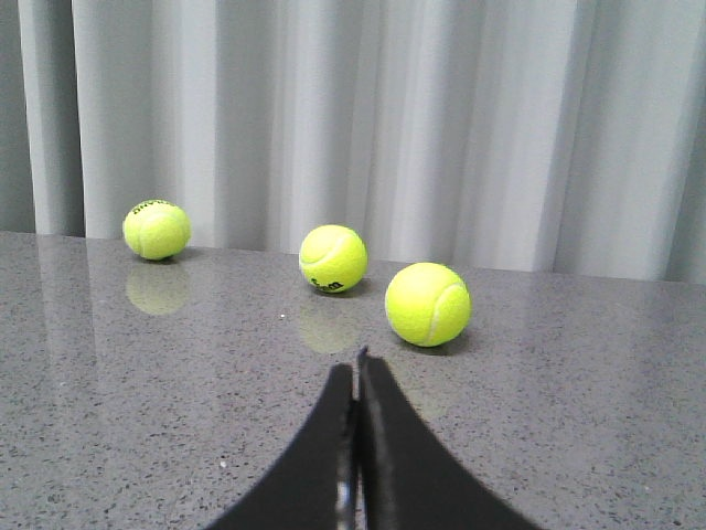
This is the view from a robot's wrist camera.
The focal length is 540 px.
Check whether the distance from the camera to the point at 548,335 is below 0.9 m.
Yes
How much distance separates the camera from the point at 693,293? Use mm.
618 mm
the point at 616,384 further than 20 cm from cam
Yes
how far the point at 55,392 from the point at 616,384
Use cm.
37.2 cm
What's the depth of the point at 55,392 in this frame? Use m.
0.334 m
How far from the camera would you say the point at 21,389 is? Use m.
0.336 m
